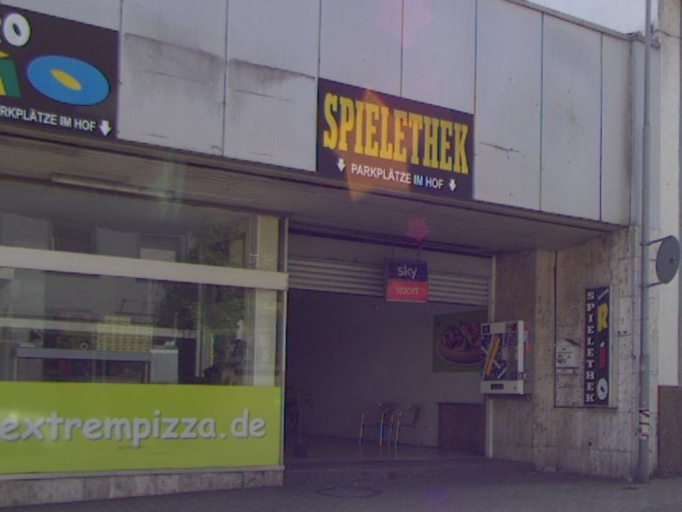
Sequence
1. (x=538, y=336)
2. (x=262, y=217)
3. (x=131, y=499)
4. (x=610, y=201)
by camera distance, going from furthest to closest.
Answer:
1. (x=538, y=336)
2. (x=610, y=201)
3. (x=262, y=217)
4. (x=131, y=499)

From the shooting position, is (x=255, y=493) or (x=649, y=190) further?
(x=649, y=190)

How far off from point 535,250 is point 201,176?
17.2 feet

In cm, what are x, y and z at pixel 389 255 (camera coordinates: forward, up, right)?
(1195, 0, 68)

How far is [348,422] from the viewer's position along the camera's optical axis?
1792cm

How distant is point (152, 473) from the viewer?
31.8 ft

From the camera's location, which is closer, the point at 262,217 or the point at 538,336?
the point at 262,217

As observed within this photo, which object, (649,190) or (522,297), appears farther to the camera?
(522,297)

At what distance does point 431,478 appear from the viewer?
34.8ft

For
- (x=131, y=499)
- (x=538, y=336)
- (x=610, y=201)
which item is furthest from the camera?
(x=538, y=336)

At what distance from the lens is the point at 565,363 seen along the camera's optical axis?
12.1 m

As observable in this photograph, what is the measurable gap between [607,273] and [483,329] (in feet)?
6.94

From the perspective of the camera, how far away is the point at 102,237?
1335 cm

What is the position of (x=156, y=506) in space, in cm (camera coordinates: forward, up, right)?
(877, -243, -184)

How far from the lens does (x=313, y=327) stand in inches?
771

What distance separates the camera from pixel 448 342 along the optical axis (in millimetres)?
15160

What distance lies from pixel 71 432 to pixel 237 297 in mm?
2584

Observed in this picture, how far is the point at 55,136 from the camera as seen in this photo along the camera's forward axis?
8.75 m

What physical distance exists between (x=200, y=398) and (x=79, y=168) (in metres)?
2.71

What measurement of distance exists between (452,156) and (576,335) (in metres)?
3.53

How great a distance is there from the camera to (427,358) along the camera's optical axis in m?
15.7

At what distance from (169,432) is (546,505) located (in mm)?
4247

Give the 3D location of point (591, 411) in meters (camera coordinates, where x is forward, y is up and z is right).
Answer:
(11.75, -2.08, 3.51)
